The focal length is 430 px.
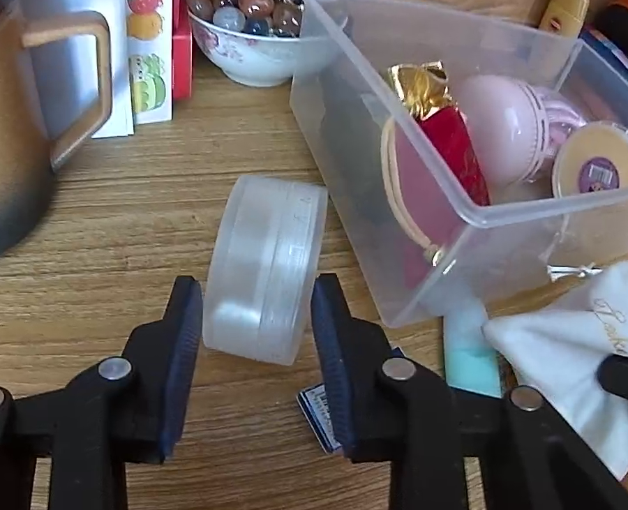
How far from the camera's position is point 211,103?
247mm

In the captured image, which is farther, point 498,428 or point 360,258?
point 360,258

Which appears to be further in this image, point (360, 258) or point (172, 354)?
point (360, 258)

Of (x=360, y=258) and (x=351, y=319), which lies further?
(x=360, y=258)

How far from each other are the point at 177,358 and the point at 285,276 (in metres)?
0.038

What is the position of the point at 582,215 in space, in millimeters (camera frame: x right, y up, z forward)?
(100, 10, 136)

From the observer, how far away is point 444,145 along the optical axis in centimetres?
16.1

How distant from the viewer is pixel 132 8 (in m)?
0.165

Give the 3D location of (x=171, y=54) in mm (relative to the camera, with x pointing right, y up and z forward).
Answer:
(-74, 103, 197)

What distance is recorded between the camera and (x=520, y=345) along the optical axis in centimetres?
16.0

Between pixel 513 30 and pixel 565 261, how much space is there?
0.166m

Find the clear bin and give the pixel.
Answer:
[587,211]

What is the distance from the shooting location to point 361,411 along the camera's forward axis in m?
0.077

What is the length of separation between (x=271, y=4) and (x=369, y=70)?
105 mm

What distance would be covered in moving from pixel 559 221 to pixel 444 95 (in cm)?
7.1

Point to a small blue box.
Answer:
(319, 416)

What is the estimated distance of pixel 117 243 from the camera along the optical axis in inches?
7.03

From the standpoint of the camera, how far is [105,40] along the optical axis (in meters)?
0.135

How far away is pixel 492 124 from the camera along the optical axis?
194 millimetres

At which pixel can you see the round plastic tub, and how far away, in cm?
(266, 270), 11.4 cm
